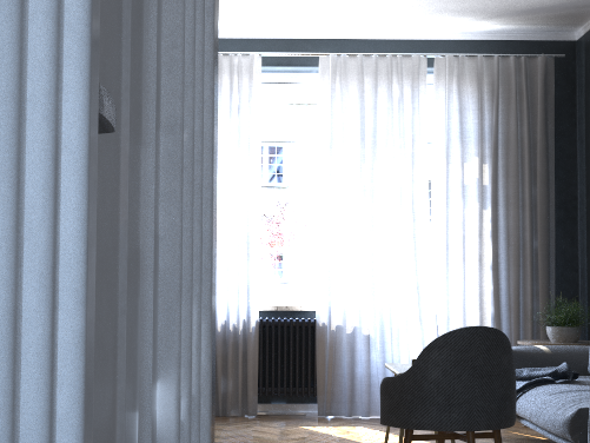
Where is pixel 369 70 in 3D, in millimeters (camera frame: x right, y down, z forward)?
(574, -1172, 8090)

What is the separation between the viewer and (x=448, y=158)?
8.01 meters

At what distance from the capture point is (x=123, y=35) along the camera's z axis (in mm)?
1250

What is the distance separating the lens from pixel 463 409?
4511mm

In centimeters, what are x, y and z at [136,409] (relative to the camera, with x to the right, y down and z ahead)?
(-20, 24, 131)

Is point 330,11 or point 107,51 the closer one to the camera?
point 107,51

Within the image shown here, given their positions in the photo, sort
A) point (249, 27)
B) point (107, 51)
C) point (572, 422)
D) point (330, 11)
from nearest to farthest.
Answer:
point (107, 51), point (572, 422), point (330, 11), point (249, 27)

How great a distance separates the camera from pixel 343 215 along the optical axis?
26.3 ft

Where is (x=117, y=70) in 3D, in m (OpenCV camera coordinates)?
(-0.21, -0.18, 1.21)

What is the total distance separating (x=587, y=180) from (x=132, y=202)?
7.17 metres

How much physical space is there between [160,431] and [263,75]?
23.6ft

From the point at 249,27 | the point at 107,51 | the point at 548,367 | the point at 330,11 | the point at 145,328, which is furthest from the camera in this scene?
the point at 249,27

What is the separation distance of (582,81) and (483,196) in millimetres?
1206

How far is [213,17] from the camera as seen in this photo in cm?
147

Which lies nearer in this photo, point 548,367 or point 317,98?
point 548,367

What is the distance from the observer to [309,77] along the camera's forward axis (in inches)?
333

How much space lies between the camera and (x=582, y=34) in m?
8.14

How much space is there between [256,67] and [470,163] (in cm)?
180

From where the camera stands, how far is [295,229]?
839cm

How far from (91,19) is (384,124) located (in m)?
7.63

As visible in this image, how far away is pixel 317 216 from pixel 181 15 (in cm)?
661

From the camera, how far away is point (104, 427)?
113 centimetres

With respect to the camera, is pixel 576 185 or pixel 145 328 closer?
pixel 145 328
